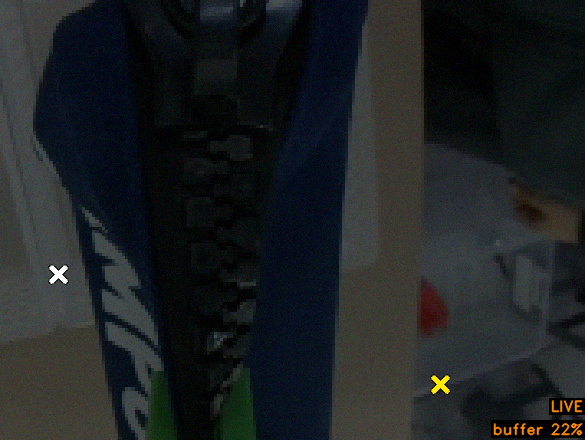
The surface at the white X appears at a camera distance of thirty-seven centimetres.
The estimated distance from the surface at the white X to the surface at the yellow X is one hundred thirty-nine centimetres.
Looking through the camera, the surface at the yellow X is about one hundred fifty-nine centimetres away.
